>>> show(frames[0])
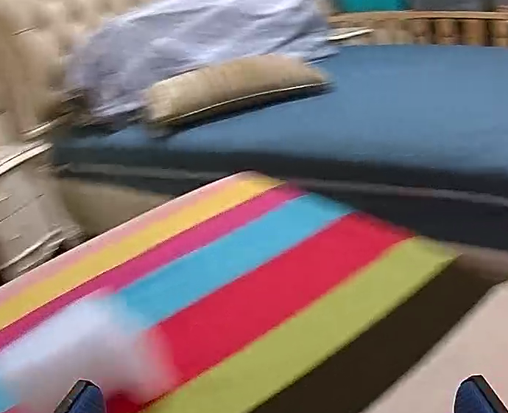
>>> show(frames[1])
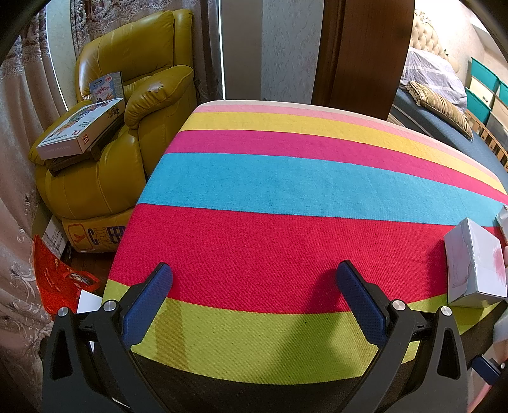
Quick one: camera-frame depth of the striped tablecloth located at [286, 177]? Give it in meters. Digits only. 0.16
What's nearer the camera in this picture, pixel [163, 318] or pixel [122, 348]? pixel [122, 348]
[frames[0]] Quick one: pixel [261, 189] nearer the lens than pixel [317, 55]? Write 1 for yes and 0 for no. 1
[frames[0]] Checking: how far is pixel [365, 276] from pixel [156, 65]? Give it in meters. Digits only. 1.47
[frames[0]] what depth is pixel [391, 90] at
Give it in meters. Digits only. 1.30
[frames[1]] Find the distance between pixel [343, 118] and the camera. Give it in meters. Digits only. 0.23
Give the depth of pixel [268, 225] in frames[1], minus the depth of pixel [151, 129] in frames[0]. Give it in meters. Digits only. -1.23
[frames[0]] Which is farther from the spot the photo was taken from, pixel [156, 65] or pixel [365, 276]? pixel [156, 65]
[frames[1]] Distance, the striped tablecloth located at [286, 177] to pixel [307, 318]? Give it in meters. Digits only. 0.11
